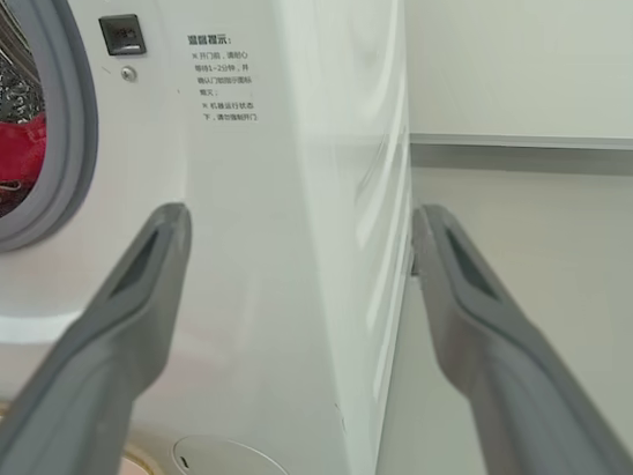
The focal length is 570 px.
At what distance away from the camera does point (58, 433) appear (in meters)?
0.064

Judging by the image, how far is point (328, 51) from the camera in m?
0.339

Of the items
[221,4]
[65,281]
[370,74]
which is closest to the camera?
[221,4]

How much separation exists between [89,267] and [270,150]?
7.97 inches

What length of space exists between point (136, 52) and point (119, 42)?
0.012 m

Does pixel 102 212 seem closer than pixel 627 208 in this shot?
Yes

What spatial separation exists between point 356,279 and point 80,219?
213 mm

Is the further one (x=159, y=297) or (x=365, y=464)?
(x=365, y=464)

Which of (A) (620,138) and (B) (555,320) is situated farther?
(A) (620,138)

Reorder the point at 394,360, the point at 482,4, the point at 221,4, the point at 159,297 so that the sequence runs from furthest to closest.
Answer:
1. the point at 482,4
2. the point at 394,360
3. the point at 221,4
4. the point at 159,297

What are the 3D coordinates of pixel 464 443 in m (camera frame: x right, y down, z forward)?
(0.155, 0.218, 0.624)

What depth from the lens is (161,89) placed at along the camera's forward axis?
307mm

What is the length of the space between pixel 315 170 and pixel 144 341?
0.243 m

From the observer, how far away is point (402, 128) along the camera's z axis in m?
0.751

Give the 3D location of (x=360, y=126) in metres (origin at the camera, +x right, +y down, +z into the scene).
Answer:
(0.033, -0.090, 0.449)

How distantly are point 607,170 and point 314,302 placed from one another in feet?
2.753

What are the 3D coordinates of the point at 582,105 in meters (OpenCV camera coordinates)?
(0.408, -0.207, 0.891)

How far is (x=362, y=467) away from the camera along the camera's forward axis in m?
0.512

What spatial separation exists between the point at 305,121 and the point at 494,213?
72.6cm

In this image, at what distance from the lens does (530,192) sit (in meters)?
0.989

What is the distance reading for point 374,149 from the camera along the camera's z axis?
1.721 ft

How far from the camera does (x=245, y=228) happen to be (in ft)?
1.095

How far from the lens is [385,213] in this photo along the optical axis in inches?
23.51
